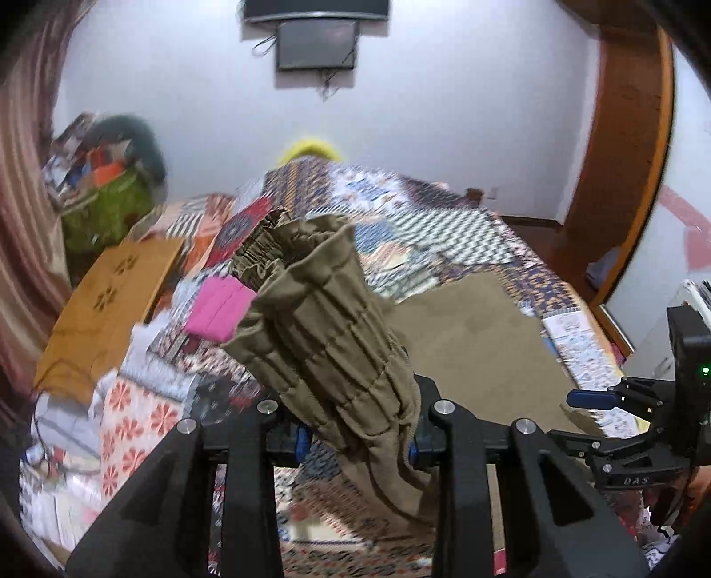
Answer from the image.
**I want the one farther from the camera, the spot at column 526, row 225 or the spot at column 485, row 67.**
the spot at column 526, row 225

**How far from the spot at column 419, row 98 is the spot at column 547, row 184?**
about 131.8 cm

**Between the spot at column 446, row 414 and the spot at column 147, row 428, what's the distance?**
about 32.7 cm

